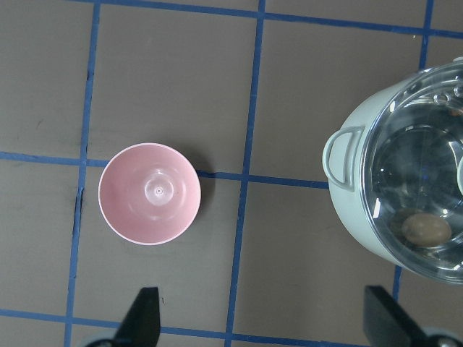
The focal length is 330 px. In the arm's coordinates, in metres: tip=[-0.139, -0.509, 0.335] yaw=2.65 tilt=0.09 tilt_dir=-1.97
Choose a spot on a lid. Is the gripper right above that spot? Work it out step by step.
Lid: pixel (412, 152)
Spot straight below the gripper: (244, 210)
Error right in the image ≈ 0.225 m
Error up in the image ≈ 0.083 m
Image right, in the arm's axes = (cos(yaw), sin(yaw)) = (cos(2.65), sin(2.65)) = (-0.882, 0.472)
Image up, in the arm's axes = (-sin(yaw), cos(yaw)) = (-0.472, -0.882)
Move = error right · image right + error up · image up = 0.225 · (-0.882, 0.472) + 0.083 · (-0.472, -0.882) = (-0.238, 0.033) m
Target = tip + move = (-0.139, -0.509) + (-0.238, 0.033) = (-0.377, -0.476) m
Distance to move = √((-0.238)² + 0.033²) = 0.240 m
Lined up (within 0.02 m)? 0.240 ≥ 0.02, so no
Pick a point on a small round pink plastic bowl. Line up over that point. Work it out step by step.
Small round pink plastic bowl: pixel (148, 188)
Spot straight below the gripper: (244, 210)
Error right in the image ≈ -0.140 m
Error up in the image ≈ 0.034 m
Image right, in the arm's axes = (cos(yaw), sin(yaw)) = (cos(2.65), sin(2.65)) = (-0.882, 0.472)
Image up, in the arm's axes = (-sin(yaw), cos(yaw)) = (-0.472, -0.882)
Move = error right · image right + error up · image up = -0.140 · (-0.882, 0.472) + 0.034 · (-0.472, -0.882) = (0.107, -0.096) m
Target = tip + move = (-0.139, -0.509) + (0.107, -0.096) = (-0.032, -0.605) m
Distance to move = √(0.107² + (-0.096)²) = 0.144 m
Lined up before moving (within 0.02 m)? 0.144 ≥ 0.02, so no
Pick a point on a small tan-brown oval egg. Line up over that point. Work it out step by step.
Small tan-brown oval egg: pixel (425, 229)
Spot straight below the gripper: (244, 210)
Error right in the image ≈ 0.232 m
Error up in the image ≈ -0.018 m
Image right, in the arm's axes = (cos(yaw), sin(yaw)) = (cos(2.65), sin(2.65)) = (-0.882, 0.472)
Image up, in the arm's axes = (-sin(yaw), cos(yaw)) = (-0.472, -0.882)
Move = error right · image right + error up · image up = 0.232 · (-0.882, 0.472) + (-0.018) · (-0.472, -0.882) = (-0.196, 0.125) m
Target = tip + move = (-0.139, -0.509) + (-0.196, 0.125) = (-0.335, -0.384) m
Distance to move = √((-0.196)² + 0.125²) = 0.232 m
Lined up before moving (within 0.02 m)? 0.232 ≥ 0.02, so no
